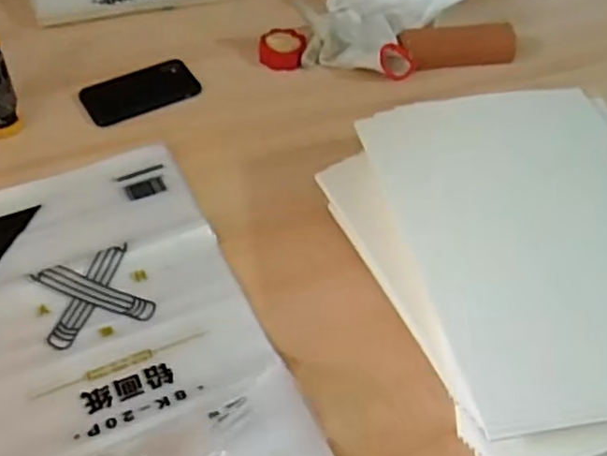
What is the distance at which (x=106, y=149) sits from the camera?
2.597 ft

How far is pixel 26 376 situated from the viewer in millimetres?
592

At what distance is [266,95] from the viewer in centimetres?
85.6

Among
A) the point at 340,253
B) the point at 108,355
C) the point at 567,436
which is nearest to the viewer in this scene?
the point at 567,436

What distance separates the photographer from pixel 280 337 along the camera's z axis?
0.66 m

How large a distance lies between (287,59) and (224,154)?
18.5cm

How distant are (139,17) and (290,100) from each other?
25.9 centimetres

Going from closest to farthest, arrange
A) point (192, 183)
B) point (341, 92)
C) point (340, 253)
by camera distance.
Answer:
1. point (340, 253)
2. point (192, 183)
3. point (341, 92)

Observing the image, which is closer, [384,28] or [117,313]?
[117,313]

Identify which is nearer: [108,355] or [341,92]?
[108,355]

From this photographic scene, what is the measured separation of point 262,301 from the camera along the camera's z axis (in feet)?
2.24

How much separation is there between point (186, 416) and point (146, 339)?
93 mm

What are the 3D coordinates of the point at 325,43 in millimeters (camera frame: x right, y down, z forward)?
(25, -242, 903)

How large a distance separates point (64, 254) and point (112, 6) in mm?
408

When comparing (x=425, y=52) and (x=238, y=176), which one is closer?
(x=238, y=176)

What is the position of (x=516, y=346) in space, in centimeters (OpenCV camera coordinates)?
(18.9, 10.8, 61.9)

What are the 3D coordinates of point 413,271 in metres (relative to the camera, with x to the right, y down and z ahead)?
(0.095, 0.039, 0.602)

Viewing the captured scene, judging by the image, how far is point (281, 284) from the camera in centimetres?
69.1

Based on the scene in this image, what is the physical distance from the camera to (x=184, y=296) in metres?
0.67

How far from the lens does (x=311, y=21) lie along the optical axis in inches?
35.15

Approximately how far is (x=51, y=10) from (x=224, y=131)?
0.33 meters

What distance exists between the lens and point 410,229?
0.68 metres

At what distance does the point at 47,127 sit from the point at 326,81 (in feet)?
1.19
